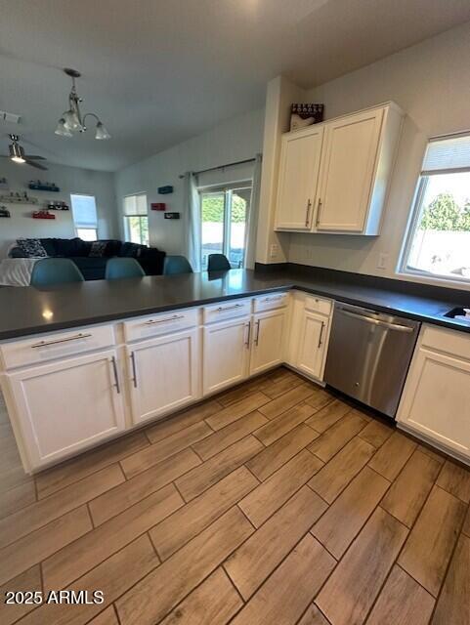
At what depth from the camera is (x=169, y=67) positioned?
2365 millimetres

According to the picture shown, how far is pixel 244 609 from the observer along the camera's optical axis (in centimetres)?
101

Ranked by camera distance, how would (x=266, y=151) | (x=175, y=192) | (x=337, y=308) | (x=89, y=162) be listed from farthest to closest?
(x=89, y=162) > (x=175, y=192) > (x=266, y=151) > (x=337, y=308)

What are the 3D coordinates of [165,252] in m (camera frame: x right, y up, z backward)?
(-1.49, 1.29, -5.64)

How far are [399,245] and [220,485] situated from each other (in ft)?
7.42

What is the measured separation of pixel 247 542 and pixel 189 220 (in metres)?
4.43

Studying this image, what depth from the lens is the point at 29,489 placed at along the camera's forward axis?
4.70 feet

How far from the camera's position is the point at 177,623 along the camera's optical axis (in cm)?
97

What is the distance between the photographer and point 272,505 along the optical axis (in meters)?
1.40

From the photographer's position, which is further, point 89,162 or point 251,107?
point 89,162

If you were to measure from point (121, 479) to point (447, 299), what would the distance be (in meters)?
2.56

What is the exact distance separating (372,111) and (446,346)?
175cm

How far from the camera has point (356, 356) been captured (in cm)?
206

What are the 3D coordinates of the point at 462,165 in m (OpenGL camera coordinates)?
(1.62, 1.05, -1.87)

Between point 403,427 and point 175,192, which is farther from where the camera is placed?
point 175,192

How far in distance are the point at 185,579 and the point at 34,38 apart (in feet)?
12.0

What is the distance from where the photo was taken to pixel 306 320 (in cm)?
240

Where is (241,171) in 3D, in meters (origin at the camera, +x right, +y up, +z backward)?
(0.09, 1.92, -3.58)

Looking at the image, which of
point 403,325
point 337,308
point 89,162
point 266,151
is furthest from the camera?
point 89,162

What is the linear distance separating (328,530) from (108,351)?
1.47 m

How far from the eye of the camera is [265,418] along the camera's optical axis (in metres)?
2.03

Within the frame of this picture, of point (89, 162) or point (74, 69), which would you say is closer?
point (74, 69)

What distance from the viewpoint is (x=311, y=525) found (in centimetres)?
131
